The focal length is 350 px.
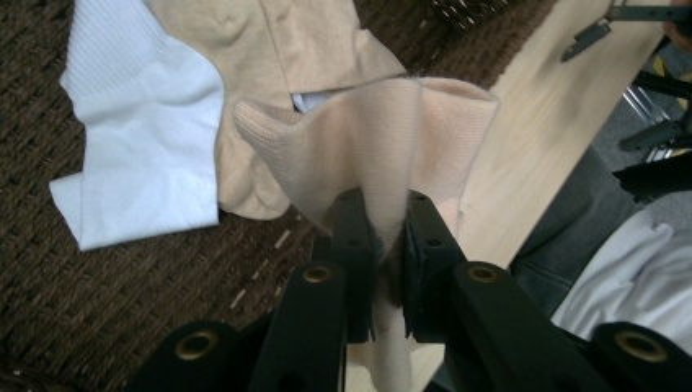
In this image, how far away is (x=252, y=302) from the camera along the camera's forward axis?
25.5cm

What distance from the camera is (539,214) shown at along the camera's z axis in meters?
0.33

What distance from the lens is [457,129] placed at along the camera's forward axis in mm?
94

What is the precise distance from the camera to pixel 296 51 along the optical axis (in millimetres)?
245

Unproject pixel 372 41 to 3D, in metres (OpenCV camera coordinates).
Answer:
(0.020, -0.109, 0.251)

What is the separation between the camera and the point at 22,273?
218mm

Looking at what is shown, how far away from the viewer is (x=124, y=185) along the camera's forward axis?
0.22m

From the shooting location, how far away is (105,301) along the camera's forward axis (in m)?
0.23

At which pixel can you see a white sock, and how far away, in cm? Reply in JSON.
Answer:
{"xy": [139, 123], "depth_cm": 22.6}

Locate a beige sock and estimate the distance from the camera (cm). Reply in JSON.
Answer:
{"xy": [384, 139], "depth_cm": 9.0}

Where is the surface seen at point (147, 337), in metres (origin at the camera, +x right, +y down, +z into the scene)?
(-0.133, 0.096, 0.237)

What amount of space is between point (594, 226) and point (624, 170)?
0.21 meters

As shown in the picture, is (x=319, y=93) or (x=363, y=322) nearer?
(x=363, y=322)

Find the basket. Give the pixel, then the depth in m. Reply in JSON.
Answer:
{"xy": [123, 301], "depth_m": 0.233}

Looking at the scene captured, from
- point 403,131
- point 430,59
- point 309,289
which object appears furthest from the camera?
point 430,59

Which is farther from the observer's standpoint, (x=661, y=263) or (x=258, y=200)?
(x=661, y=263)

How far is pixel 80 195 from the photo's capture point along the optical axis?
0.22 m

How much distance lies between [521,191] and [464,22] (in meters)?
0.16

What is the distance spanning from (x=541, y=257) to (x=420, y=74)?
0.30 meters

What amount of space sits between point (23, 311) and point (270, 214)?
161 millimetres
